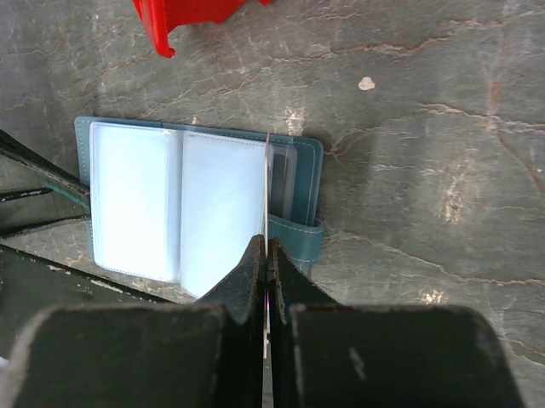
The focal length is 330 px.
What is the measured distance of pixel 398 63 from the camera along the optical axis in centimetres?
15.2

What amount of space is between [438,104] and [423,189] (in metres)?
0.039

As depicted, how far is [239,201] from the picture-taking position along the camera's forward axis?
174mm

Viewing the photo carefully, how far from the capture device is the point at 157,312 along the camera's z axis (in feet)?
0.111

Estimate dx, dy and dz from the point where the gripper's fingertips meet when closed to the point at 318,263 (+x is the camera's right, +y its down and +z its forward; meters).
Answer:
(0.028, 0.015, 0.037)

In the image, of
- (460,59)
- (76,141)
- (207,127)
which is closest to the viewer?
(460,59)

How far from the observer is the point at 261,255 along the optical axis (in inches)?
4.70

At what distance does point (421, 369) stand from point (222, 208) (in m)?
0.155

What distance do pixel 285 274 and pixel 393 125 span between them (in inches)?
3.91

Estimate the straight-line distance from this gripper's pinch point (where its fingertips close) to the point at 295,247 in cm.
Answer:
3.0

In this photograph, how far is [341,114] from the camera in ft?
0.544

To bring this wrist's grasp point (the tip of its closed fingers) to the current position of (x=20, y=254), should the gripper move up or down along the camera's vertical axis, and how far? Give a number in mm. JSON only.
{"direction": "down", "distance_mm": 25}

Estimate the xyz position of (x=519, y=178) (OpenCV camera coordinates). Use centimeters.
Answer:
(10.9, -1.2, 14.4)

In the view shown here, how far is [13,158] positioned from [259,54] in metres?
0.151

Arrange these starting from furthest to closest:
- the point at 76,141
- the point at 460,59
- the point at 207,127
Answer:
the point at 76,141 → the point at 207,127 → the point at 460,59

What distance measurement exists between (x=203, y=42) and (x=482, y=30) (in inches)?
5.36

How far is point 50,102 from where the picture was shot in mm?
238

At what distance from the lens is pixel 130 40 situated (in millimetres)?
203

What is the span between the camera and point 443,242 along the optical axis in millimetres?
161

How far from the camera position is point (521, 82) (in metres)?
0.137

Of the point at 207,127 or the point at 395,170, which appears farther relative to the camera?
the point at 207,127

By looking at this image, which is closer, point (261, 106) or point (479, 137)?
point (479, 137)

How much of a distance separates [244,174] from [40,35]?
0.615ft

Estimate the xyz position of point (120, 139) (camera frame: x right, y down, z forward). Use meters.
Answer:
(-0.090, -0.039, 0.198)

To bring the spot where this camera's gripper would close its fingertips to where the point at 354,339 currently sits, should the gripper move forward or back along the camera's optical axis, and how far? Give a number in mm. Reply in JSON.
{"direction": "back", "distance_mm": 118}

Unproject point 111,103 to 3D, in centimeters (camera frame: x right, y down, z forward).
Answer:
(-10.4, -6.7, 21.7)
